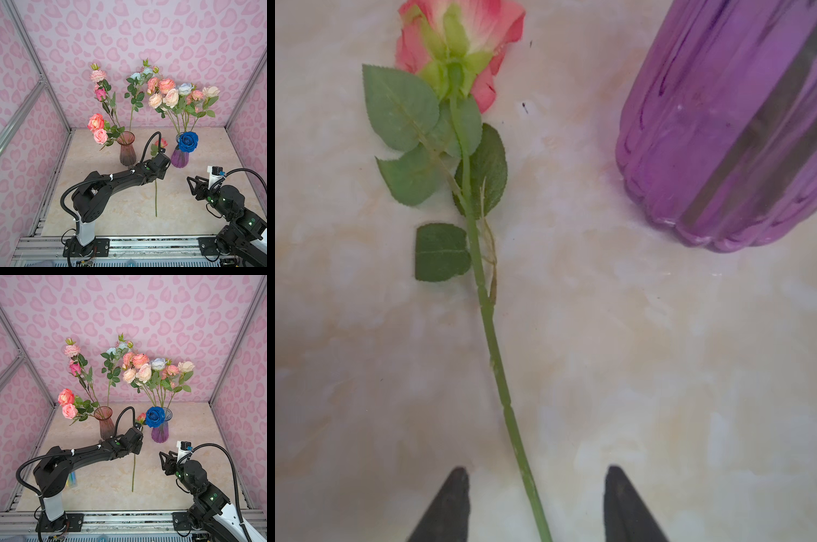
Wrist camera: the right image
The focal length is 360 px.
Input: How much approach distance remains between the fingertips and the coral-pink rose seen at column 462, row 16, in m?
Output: 0.176 m
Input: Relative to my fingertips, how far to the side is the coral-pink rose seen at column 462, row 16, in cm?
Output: left: 3.6 cm
